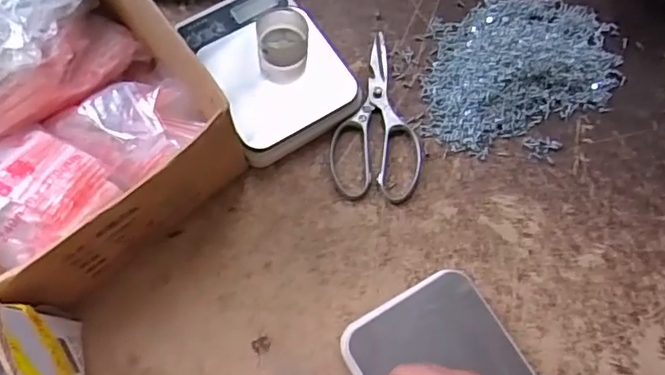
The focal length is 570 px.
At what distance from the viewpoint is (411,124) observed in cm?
64.0

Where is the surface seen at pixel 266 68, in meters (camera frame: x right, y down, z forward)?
(-0.073, -0.131, 0.630)

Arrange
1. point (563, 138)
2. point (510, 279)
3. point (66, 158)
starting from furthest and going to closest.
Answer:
point (563, 138)
point (510, 279)
point (66, 158)

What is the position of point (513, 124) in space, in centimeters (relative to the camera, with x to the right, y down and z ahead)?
(20.5, -7.1, 64.2)

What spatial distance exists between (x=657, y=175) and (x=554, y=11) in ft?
0.763

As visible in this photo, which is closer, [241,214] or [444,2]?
[241,214]

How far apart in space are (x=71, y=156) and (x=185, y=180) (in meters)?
0.117

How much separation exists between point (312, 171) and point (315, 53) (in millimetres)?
137

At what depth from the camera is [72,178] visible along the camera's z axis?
52.9cm

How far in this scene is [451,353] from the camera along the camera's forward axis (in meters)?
0.522

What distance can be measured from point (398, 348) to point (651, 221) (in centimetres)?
31.9

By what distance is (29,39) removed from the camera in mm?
539

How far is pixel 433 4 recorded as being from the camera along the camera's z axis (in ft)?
2.305

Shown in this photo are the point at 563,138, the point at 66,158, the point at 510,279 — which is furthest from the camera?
the point at 563,138

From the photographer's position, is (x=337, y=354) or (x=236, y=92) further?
(x=236, y=92)

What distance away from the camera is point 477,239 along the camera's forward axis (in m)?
0.598

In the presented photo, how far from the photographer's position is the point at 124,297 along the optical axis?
1.815ft

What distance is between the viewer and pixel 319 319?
1.840ft

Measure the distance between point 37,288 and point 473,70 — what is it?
49.4 centimetres

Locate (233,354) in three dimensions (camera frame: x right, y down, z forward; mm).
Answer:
(-94, 160, 547)

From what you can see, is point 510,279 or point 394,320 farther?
point 510,279

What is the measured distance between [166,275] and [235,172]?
0.122m

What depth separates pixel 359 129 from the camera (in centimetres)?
62.8
